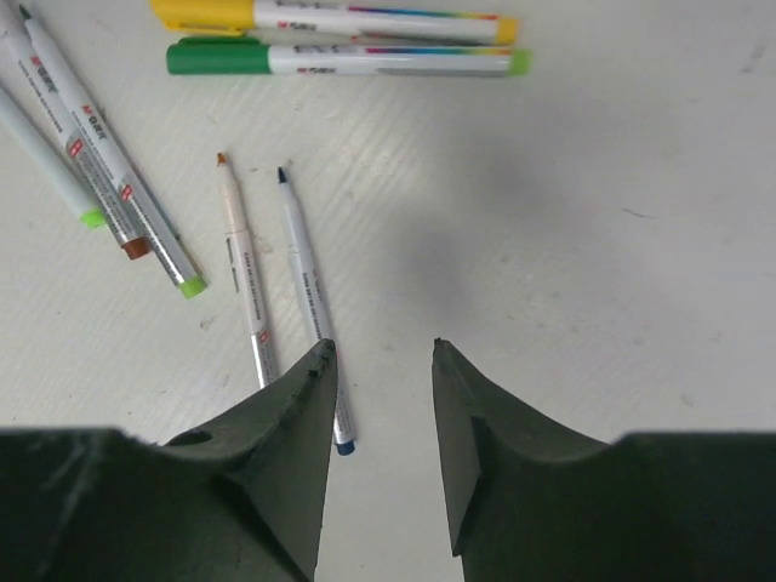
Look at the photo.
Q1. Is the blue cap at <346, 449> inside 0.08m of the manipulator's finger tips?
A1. no

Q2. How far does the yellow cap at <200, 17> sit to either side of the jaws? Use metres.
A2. That's 0.072m left.

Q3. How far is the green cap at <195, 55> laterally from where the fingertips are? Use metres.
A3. Maybe 0.075m left.

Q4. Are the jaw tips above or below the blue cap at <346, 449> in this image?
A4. The jaw tips appear above the blue cap at <346, 449> in the image.

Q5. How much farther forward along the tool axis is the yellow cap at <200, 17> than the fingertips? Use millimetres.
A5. 117mm more.

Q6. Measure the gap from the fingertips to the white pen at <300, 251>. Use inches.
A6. I estimate 3.2in.

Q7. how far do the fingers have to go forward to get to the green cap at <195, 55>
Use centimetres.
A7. 10.8cm forward.

